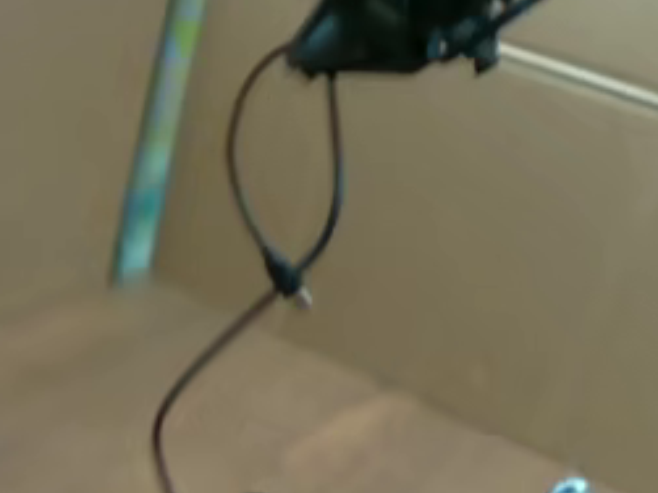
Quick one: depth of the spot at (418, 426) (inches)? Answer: ~39.6in
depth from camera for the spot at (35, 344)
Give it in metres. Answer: ~0.979m
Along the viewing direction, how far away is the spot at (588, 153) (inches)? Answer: ~35.9in
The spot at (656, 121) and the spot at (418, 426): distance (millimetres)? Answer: ~441mm
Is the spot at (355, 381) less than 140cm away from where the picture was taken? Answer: Yes
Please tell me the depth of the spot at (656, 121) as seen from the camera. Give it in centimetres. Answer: ~87.2cm
